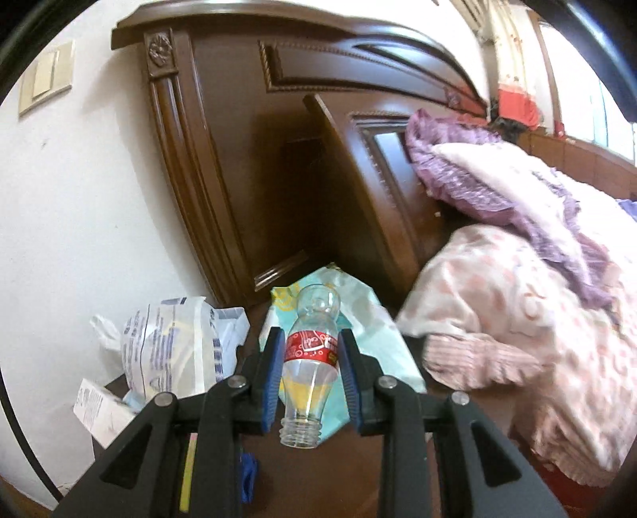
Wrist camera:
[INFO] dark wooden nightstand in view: Yes.
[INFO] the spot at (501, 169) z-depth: 32.3 centimetres.
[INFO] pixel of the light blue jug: No light blue jug in view.
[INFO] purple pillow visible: Yes.
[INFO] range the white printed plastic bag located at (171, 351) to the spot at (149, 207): 18.4 centimetres.
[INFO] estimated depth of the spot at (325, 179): 30.4 centimetres.
